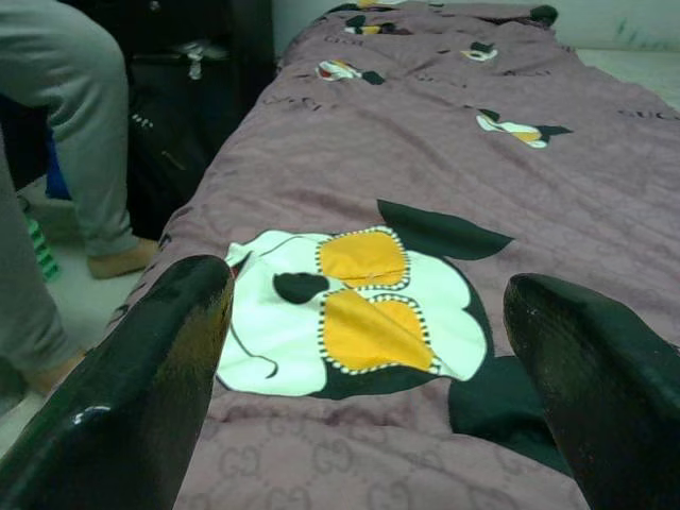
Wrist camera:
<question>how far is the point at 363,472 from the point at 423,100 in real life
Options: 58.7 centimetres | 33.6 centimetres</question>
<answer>58.7 centimetres</answer>
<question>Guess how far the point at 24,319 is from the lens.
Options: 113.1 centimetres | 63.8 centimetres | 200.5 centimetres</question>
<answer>63.8 centimetres</answer>
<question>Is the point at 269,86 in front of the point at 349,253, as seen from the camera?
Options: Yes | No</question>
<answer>No</answer>
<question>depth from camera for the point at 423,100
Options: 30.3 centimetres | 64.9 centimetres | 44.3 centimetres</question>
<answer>64.9 centimetres</answer>
